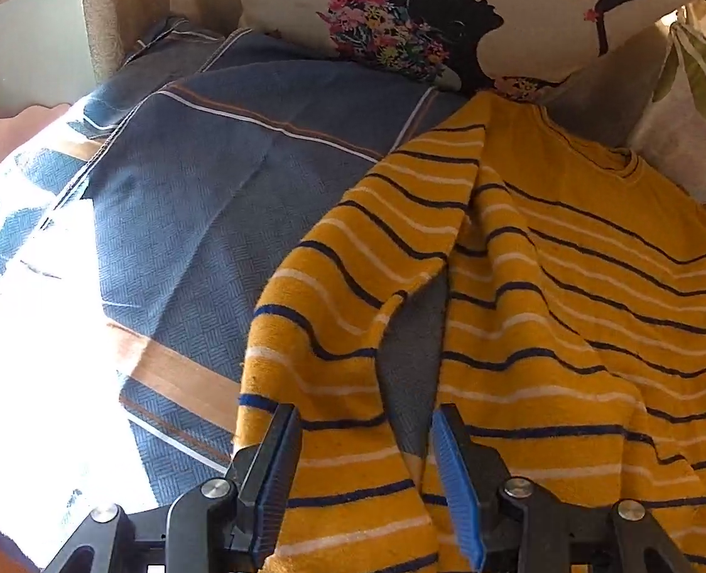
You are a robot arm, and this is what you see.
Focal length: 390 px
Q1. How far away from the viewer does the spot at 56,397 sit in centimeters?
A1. 17.2

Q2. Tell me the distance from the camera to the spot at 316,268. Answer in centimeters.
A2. 19.7

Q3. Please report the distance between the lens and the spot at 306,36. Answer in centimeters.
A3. 32.7

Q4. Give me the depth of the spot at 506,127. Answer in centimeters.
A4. 31.8

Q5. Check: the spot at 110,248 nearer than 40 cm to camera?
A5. yes

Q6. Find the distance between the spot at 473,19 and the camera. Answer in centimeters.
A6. 25.4

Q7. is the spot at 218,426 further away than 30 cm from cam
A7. no

